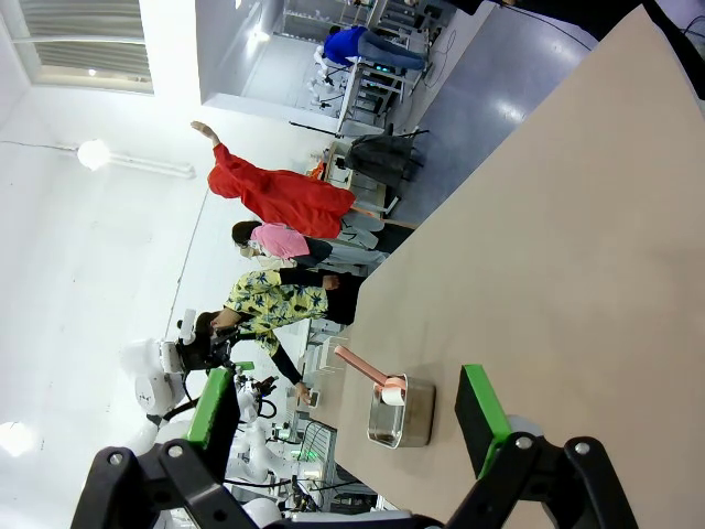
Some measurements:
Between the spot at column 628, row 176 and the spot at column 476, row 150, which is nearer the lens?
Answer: The spot at column 628, row 176
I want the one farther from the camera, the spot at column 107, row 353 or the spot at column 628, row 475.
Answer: The spot at column 107, row 353
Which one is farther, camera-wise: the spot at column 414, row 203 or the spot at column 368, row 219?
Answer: The spot at column 414, row 203
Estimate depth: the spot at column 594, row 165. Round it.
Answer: 0.4 metres
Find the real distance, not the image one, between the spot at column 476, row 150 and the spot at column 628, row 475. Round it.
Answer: 2.5 metres
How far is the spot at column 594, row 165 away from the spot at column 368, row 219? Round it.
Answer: 2.2 metres
